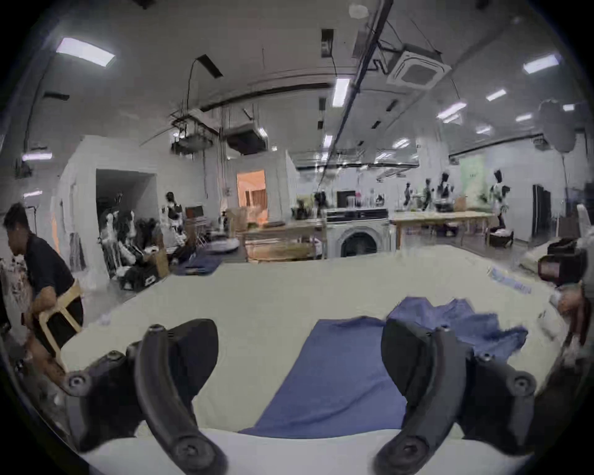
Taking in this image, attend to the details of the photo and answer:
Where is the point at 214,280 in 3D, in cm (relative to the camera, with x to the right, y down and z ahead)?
(-44.2, 22.5, 85.4)

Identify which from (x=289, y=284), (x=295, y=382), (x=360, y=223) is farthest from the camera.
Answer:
(x=360, y=223)

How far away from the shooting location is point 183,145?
14.201 ft

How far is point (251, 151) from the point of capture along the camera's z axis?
19.339 feet

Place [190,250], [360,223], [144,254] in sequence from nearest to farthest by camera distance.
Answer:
[360,223] < [144,254] < [190,250]

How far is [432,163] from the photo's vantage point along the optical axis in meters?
4.790

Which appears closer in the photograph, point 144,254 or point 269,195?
point 144,254

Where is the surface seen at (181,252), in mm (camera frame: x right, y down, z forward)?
(-2339, 286, 3061)

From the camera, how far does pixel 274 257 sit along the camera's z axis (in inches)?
68.76

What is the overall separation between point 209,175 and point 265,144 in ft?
7.642

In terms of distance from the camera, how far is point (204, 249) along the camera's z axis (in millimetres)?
4255

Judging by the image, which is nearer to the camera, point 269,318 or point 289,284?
point 269,318

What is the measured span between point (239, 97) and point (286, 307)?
14.764 feet

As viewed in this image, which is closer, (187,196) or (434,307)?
(434,307)

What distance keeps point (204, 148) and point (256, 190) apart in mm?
2538

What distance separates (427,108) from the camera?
4.288m

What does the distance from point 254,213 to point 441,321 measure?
1917 millimetres

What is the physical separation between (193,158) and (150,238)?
343.2 centimetres

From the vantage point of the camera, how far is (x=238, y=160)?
607.9cm

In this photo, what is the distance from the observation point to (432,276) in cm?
64.2

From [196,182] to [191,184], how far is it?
28.4 centimetres

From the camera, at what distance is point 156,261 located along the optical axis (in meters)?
2.316

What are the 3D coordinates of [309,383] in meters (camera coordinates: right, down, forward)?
(0.024, 0.285, 0.267)
